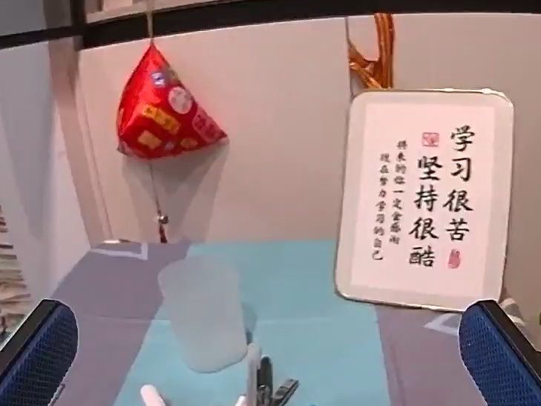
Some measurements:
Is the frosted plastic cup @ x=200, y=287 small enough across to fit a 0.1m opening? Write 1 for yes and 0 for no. 1
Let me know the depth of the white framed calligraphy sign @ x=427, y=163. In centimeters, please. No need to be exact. Depth: 48cm.
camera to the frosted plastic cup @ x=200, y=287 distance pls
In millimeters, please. It's roughly 402mm from the lens.
